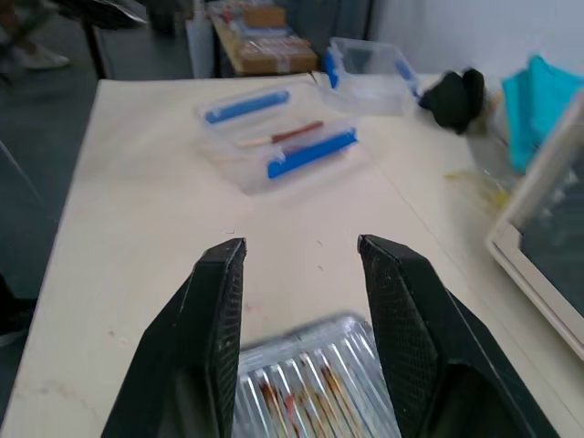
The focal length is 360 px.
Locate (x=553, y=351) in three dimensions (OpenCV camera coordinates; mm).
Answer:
(226, 113, 305)

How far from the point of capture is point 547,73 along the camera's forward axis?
1.637ft

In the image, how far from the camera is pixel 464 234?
41.7 centimetres

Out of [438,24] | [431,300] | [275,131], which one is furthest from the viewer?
[438,24]

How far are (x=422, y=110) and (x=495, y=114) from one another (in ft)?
0.387

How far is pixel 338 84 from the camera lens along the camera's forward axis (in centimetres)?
59.6

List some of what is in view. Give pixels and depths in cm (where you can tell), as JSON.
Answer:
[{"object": "table", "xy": [138, 229]}, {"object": "ridged tray", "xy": [310, 384], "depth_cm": 26.3}]

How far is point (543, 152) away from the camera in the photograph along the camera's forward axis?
0.316 m

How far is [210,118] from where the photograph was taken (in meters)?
0.458

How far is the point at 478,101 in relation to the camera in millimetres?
573

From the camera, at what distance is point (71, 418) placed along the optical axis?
0.759ft

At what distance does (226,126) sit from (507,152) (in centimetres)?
41.5

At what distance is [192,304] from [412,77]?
0.655 meters

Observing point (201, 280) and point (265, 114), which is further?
point (265, 114)

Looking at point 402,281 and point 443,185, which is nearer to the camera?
point 402,281

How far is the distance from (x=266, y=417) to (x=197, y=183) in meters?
0.272

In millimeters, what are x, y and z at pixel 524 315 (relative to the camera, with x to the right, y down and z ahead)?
(219, 89, 332)

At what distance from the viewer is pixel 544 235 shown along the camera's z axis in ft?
1.063
